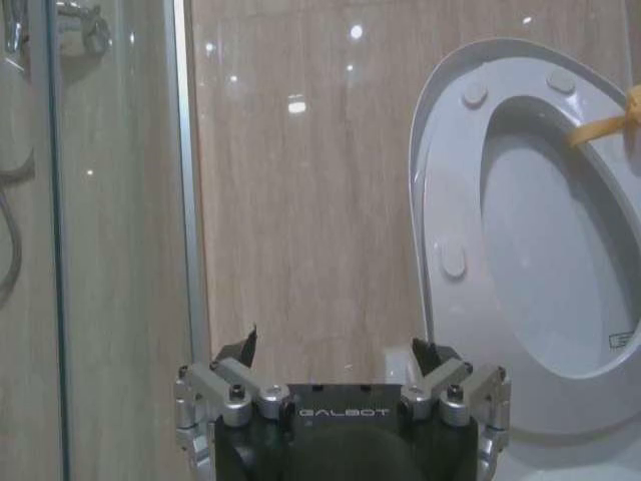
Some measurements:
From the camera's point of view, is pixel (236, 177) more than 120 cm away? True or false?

false

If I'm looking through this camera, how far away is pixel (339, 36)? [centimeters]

77.9 cm

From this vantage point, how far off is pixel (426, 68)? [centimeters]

78.4 cm

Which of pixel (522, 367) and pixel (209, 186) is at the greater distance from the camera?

pixel (209, 186)

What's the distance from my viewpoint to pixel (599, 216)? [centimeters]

48.2 cm

